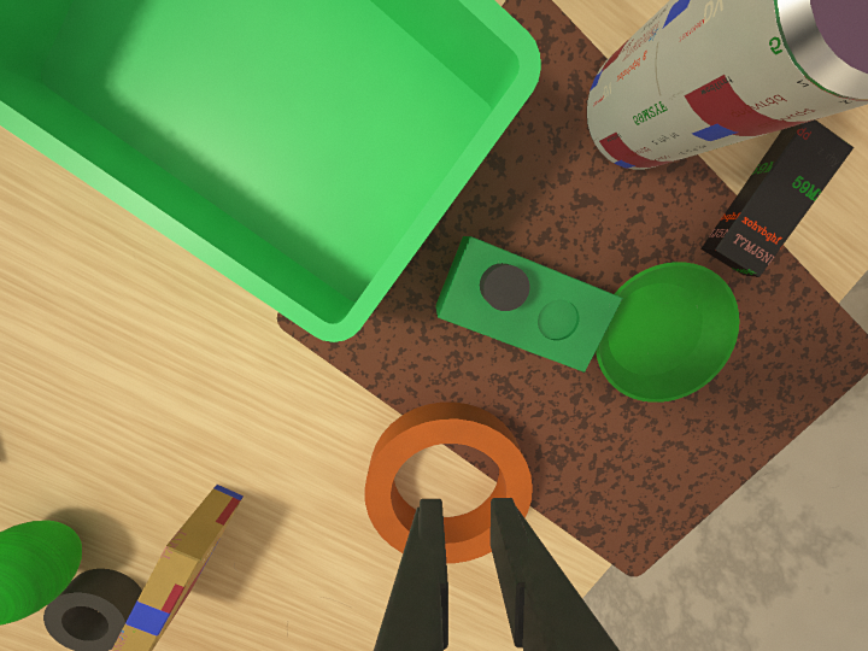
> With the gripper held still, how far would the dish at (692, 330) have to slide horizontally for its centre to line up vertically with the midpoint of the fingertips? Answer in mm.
142 mm
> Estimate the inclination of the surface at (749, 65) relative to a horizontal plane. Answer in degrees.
90 deg
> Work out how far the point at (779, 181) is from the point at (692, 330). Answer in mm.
95 mm
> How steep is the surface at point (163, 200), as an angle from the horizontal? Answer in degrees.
90 deg
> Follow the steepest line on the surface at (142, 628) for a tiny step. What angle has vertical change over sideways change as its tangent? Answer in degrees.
0 deg
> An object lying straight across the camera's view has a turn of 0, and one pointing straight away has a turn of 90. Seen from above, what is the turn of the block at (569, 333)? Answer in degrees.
21 deg
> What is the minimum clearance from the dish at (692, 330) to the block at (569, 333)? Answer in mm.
5 mm
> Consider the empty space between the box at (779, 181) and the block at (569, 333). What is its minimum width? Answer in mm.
69 mm
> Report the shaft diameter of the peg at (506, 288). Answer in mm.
23 mm
